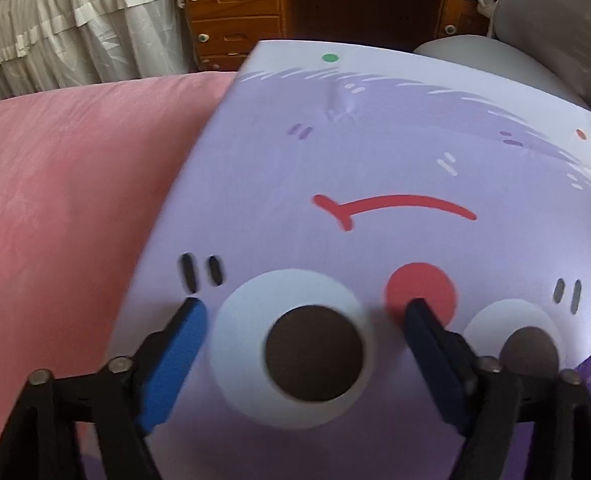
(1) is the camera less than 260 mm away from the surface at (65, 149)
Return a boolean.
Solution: false
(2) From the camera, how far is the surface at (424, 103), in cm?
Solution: Roughly 19.4 cm from the viewpoint.
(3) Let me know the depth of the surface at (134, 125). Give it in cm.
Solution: It's 43.1 cm away.
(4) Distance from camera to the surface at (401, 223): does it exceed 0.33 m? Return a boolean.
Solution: false
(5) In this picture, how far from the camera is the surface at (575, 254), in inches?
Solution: Close to 5.2 in.
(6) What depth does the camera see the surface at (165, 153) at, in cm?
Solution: It's 39.2 cm away.
